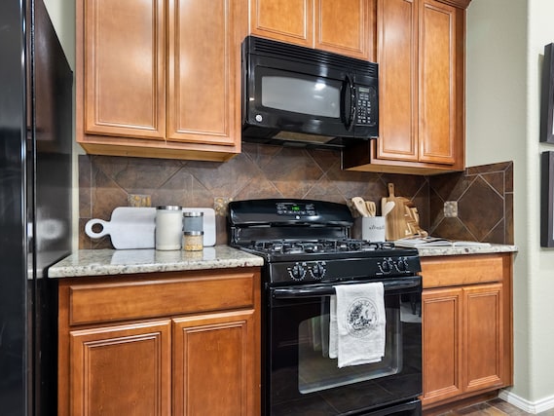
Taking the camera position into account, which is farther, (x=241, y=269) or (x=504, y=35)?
(x=504, y=35)

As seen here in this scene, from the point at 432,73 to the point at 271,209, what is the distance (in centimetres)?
132

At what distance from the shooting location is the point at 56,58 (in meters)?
1.40

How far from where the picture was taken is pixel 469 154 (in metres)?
2.26

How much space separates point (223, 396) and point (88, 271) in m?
0.69

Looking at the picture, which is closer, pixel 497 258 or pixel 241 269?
pixel 241 269

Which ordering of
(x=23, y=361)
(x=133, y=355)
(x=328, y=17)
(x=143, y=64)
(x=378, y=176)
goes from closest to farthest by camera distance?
1. (x=23, y=361)
2. (x=133, y=355)
3. (x=143, y=64)
4. (x=328, y=17)
5. (x=378, y=176)

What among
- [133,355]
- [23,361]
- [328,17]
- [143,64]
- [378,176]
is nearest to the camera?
[23,361]

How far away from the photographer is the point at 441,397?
180 cm

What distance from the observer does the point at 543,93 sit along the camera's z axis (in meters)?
1.93

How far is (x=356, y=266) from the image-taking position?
1553 millimetres

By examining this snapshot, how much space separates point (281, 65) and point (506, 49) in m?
1.36

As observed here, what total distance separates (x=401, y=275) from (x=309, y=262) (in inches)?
19.2

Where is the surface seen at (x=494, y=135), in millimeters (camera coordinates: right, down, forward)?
(1299, -431, 2096)

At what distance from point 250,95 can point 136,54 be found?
52cm

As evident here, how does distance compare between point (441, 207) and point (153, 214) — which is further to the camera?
point (441, 207)

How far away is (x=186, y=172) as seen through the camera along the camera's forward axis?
6.45ft

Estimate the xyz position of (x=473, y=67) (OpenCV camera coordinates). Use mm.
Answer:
(1254, -894, 2239)

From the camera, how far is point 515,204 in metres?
1.96

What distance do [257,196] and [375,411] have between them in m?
1.24

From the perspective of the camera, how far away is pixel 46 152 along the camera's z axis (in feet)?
4.02

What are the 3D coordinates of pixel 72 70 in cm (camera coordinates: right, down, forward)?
(-97, -65, 174)

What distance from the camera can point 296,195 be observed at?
7.17ft
